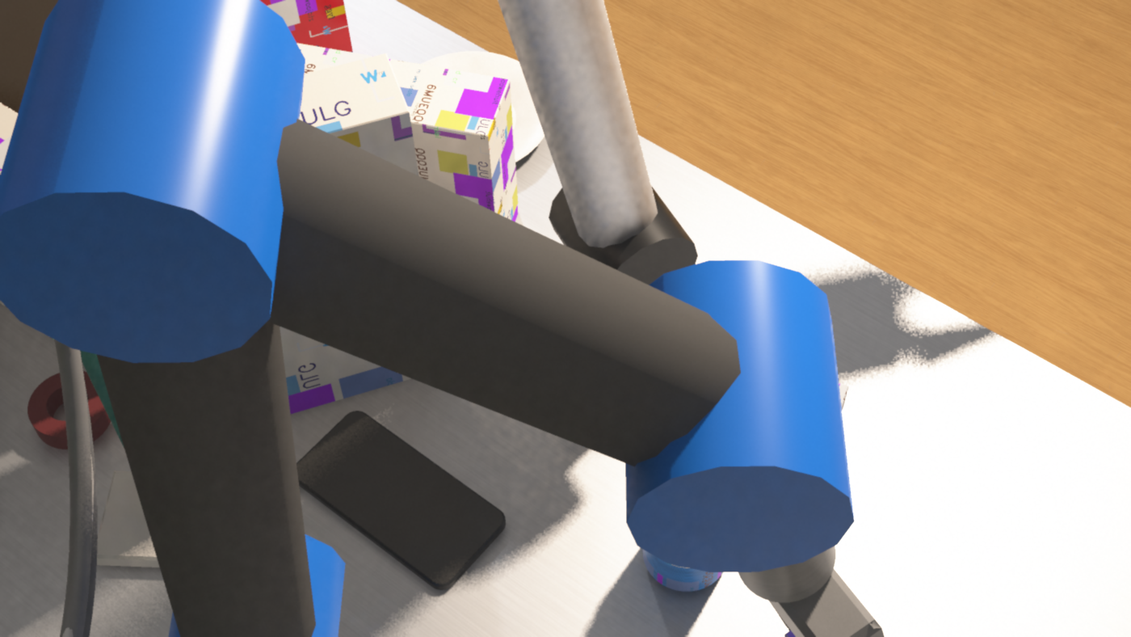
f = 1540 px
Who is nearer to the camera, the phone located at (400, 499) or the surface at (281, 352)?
I'd say the surface at (281, 352).
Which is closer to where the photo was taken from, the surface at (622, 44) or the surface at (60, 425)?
The surface at (60, 425), it seems.
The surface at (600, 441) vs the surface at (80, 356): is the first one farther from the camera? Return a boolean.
false
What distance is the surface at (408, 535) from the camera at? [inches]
Around 43.9 inches.
